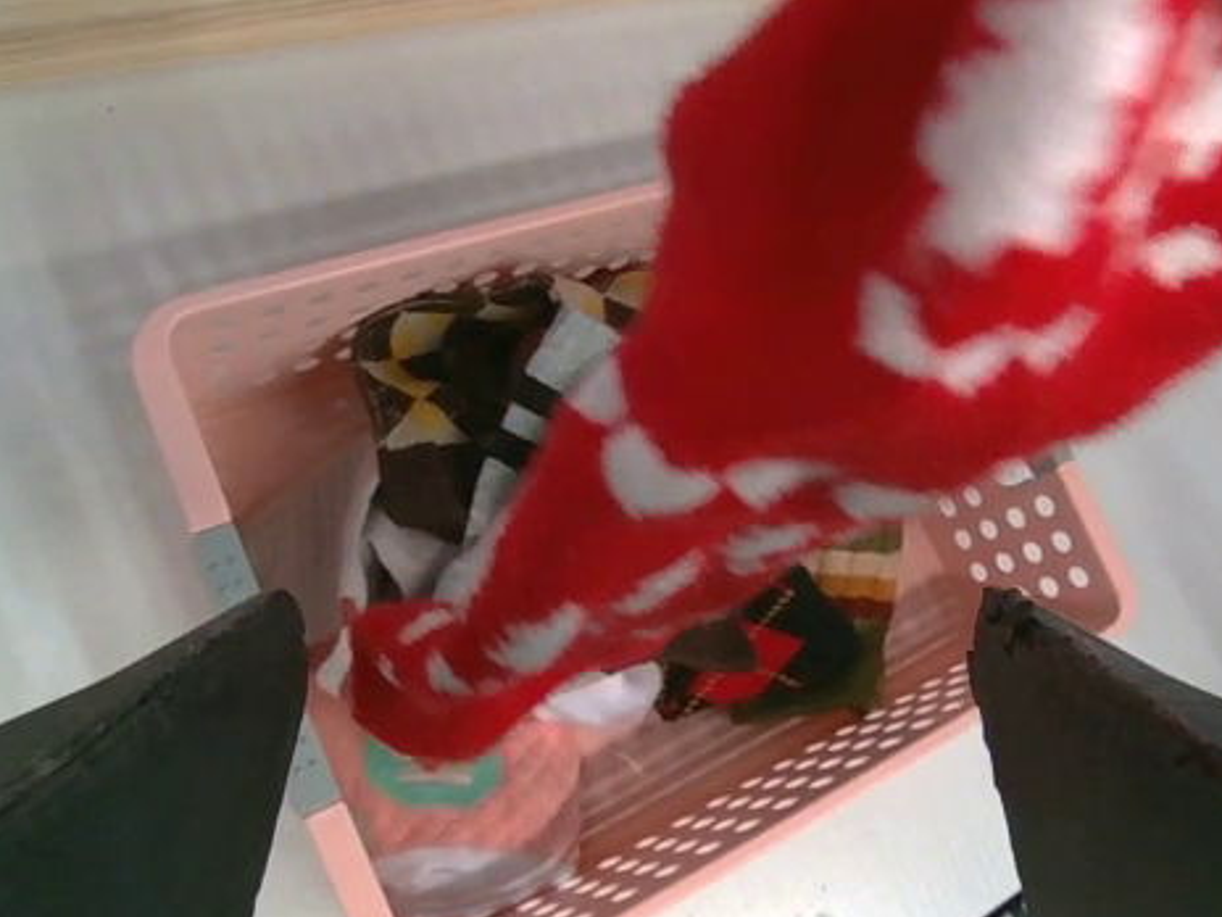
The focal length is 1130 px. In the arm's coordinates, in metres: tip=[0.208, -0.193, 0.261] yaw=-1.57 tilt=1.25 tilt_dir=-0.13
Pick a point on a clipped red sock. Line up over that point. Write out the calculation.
Clipped red sock: pixel (1033, 164)
Where the gripper would land: (636, 621)
Gap right in the picture: about -0.021 m, after correcting for the viewing angle (in raw pixels, the point is right of the landing spot)
Gap up in the picture: about -0.002 m
Picture right, in the arm's axes = (cos(yaw), sin(yaw)) = (cos(-1.57), sin(-1.57)) = (0.001, -1.000)
Picture up, in the arm's axes = (-sin(yaw), cos(yaw)) = (1.000, 0.001)
Move = gap right * picture right + gap up * picture up = -0.021 * (0.001, -1.000) + (-0.002) * (1.000, 0.001) = (-0.002, 0.021) m
Goal = tip + move = (0.208, -0.193) + (-0.002, 0.021) = (0.206, -0.172) m
Distance to move = sqrt((-0.002)^2 + 0.021^2) = 0.021 m
Already lined up (within 0.02 m)? 0.021 >= 0.02, so no
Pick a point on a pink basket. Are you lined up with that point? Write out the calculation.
Pink basket: pixel (275, 494)
Where the gripper would land: (636, 621)
Gap right in the picture: about -0.035 m
Gap up in the picture: about 0.093 m
Picture right, in the arm's axes = (cos(yaw), sin(yaw)) = (cos(-1.57), sin(-1.57)) = (0.001, -1.000)
Picture up, in the arm's axes = (-sin(yaw), cos(yaw)) = (1.000, 0.001)
Move = gap right * picture right + gap up * picture up = -0.035 * (0.001, -1.000) + 0.093 * (1.000, 0.001) = (0.093, 0.035) m
Goal = tip + move = (0.208, -0.193) + (0.093, 0.035) = (0.301, -0.158) m
Distance to move = sqrt(0.093^2 + 0.035^2) = 0.099 m
Lined up (within 0.02 m)? 0.099 >= 0.02, so no
